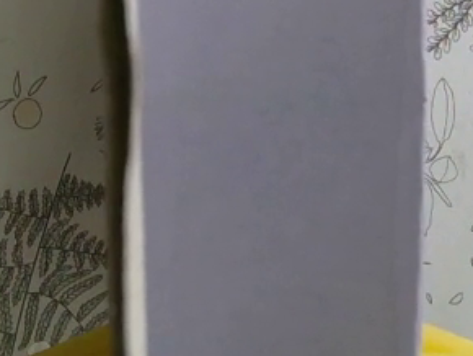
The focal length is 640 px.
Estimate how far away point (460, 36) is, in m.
0.21
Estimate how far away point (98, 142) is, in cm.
18.3
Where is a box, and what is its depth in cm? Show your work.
Pixel: (268, 100)
Edges: (129, 114), (421, 114)
Size in pixels = 421 - 129 = 292 px
Physical size ~ 2.6 cm
Distance = focal length * physical size / size in pixels = 640 * 2.6 / 292 = 5.7 cm
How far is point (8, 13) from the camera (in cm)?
17.8
